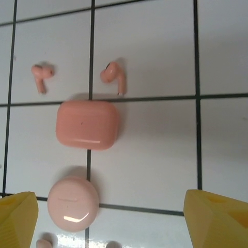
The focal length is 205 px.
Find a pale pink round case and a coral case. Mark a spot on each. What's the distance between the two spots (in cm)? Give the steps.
Pale pink round case: at (73, 203), depth ≈ 18.0 cm
Coral case: at (88, 124), depth ≈ 18.2 cm
Gap across the image ≈ 7.1 cm
Depth gap = 18.2 − 18.0 = 0.2 cm
Straight-line distance = √(gap across the image² + depth gap²) = √(7.1² + 0.2²) = 7.1 cm
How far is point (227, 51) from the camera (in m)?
0.174
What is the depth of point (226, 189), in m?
0.164
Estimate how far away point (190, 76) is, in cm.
18.0
